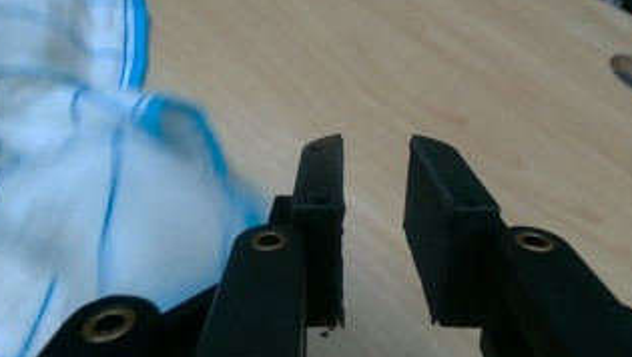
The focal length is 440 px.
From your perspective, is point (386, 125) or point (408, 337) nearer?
point (408, 337)

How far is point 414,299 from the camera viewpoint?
196 millimetres

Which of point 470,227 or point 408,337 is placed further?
point 408,337

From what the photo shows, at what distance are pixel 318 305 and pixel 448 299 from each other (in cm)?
2.4

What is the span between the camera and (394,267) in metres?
0.203

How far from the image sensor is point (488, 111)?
0.274 metres

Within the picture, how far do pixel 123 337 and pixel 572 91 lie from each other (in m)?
0.329

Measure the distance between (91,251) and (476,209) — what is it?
15.3cm

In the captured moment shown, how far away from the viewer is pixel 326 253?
0.078m

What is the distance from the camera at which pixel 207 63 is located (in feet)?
0.864

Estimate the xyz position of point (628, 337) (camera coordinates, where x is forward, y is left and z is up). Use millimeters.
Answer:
(52, -38, -19)

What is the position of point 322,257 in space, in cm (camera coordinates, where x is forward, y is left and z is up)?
(7.9, -0.1, -1.4)

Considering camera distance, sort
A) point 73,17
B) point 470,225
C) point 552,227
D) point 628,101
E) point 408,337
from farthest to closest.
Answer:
point 628,101 → point 73,17 → point 552,227 → point 408,337 → point 470,225

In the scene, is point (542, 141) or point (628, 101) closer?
point (542, 141)

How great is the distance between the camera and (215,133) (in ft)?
0.767

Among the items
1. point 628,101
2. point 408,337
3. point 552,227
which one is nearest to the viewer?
point 408,337

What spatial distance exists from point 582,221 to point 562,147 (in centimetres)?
5.4

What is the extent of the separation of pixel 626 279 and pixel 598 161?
0.261ft

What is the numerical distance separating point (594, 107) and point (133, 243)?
0.299 m

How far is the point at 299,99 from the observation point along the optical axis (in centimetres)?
25.6

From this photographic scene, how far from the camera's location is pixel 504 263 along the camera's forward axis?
6.8 centimetres

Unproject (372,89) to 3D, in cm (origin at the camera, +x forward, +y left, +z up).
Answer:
(27.1, -3.6, 5.6)

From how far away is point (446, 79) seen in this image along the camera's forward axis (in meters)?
0.286
